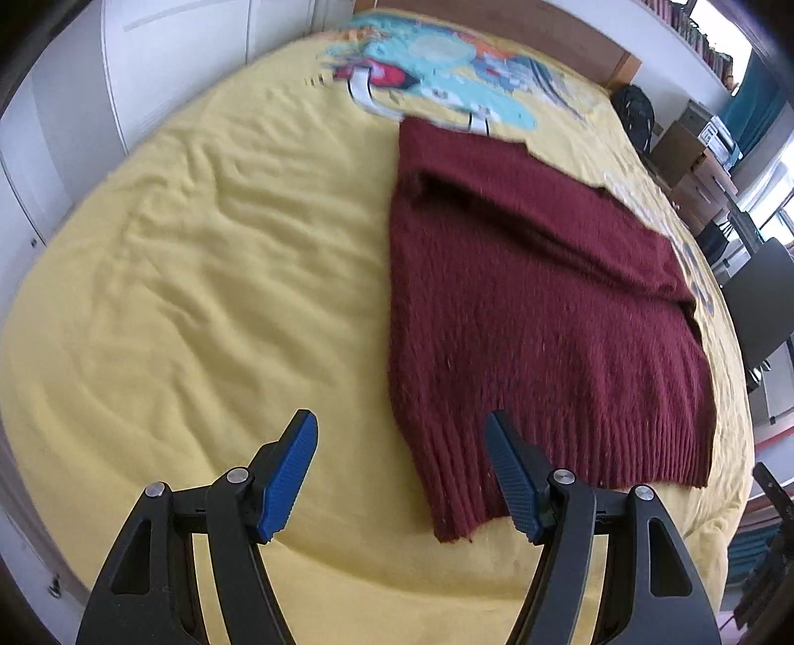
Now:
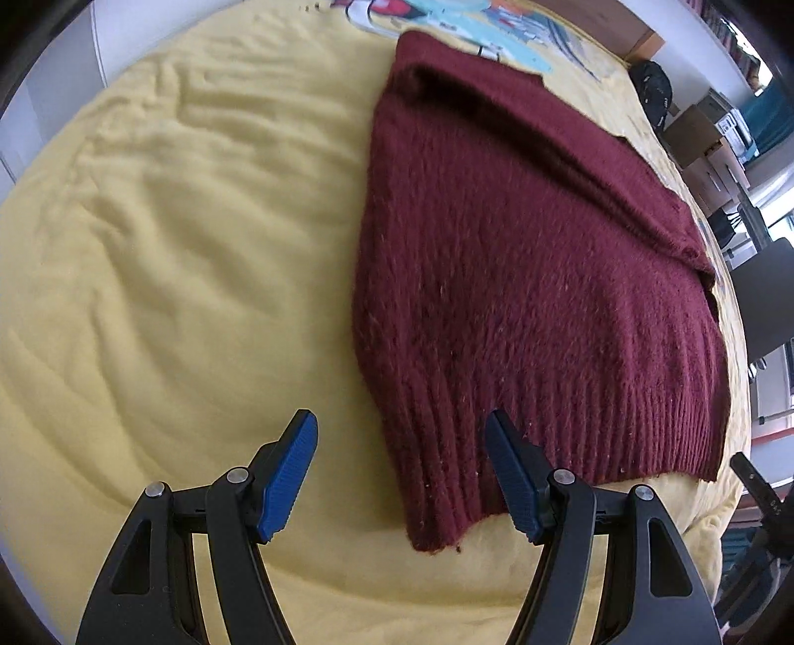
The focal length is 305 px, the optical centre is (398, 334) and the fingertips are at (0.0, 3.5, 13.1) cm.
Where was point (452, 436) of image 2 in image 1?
[461, 462]
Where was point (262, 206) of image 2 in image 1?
[312, 302]
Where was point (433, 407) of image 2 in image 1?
[447, 443]
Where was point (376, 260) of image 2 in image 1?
[403, 347]
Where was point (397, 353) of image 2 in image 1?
[421, 408]
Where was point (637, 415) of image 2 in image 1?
[612, 438]
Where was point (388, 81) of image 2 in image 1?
[397, 181]
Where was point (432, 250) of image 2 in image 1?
[441, 335]
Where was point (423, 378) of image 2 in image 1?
[439, 425]
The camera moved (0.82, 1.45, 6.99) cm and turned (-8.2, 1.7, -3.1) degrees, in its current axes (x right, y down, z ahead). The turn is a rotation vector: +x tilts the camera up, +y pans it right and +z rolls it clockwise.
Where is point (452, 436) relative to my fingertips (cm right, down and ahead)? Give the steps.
Same point in image 1: (461, 462)
Lens distortion: too large to triangulate
Estimated depth ≈ 13.9 cm
Right of the camera ≈ 2.6 cm
Down from the camera ≈ 4.9 cm
Offset = (right, down, depth) − fingertips = (2.6, 4.9, 13.9) − (0.0, 3.5, 13.1) = (2.6, 1.4, 0.8) cm
Between the fingers? maybe
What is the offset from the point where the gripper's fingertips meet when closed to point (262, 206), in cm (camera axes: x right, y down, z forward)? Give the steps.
Same point in image 1: (312, 302)
Lens distortion: too large to triangulate
Estimated depth ≈ 15.2 cm
Right of the camera ≈ -7.8 cm
Down from the camera ≈ -7.4 cm
Offset = (right, down, depth) − fingertips = (-7.8, -7.4, 15.2) − (0.0, 3.5, 13.1) = (-7.8, -10.9, 2.1) cm
Between the fingers? no
